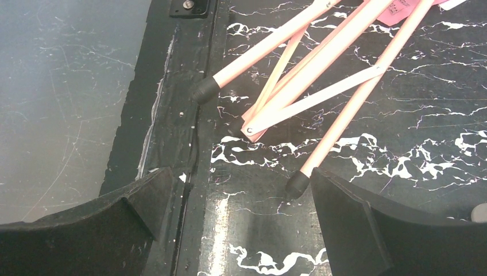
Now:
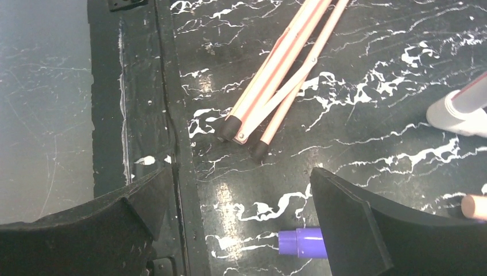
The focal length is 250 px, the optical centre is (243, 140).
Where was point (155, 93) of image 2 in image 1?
[189, 106]
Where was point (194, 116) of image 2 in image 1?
[222, 141]
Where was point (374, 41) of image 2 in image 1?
[427, 116]
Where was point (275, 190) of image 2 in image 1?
[285, 244]
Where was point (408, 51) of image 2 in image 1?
[463, 136]
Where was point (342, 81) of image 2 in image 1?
[384, 149]
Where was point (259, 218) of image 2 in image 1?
[260, 270]
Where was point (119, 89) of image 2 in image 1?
[155, 93]
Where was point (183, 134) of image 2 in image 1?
[205, 155]
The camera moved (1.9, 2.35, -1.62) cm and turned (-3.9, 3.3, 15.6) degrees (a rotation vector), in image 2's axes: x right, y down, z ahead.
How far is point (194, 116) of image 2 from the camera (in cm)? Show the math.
Same point in image 1: (222, 141)
Lens distortion: small
Corrected for the turn = (222, 141) rotated by (3.9, -3.3, -15.6) degrees = (206, 132)
Shift in y = 132 − 116 = 16 px
Pixels from centre = 132 − 140 = -8 px
Depth = (focal length × move down − pixels from centre × move ahead) ÷ shift = (250 × 2.35 − (-8) × (-1.62)) ÷ 16 = (587.5 − 12.96) ÷ 16 = 574.54 ÷ 16 = 35.9 cm
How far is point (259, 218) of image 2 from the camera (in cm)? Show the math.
Same point in image 1: (260, 270)
Lens distortion: small
Corrected for the turn = (260, 270) rotated by (3.9, -3.3, -15.6) degrees = (276, 242)
Shift in y = 242 − 218 = 24 px
Pixels from centre = 242 − 140 = 102 px
Depth = (focal length × move down − pixels from centre × move ahead) ÷ shift = (250 × 2.35 − 102 × (-1.62)) ÷ 24 = (587.5 − (-165.24)) ÷ 24 = 752.74 ÷ 24 = 31.4 cm
